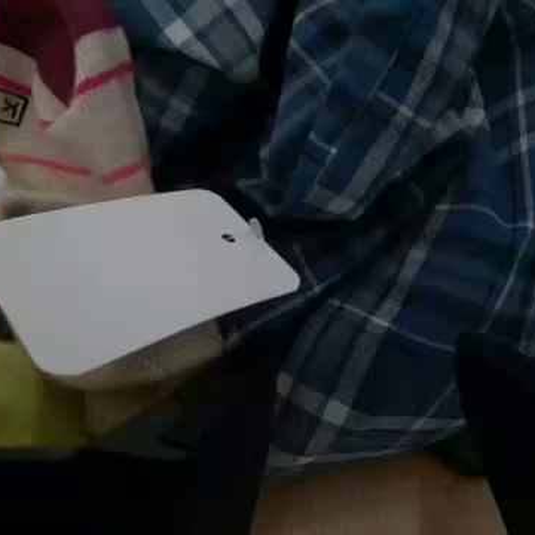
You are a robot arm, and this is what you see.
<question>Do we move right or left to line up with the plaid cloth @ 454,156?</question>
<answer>right</answer>
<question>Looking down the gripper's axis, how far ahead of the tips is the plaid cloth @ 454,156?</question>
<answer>3.5 cm</answer>
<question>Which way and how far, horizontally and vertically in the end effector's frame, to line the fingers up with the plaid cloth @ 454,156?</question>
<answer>2.5 cm right, then 3.9 cm up</answer>
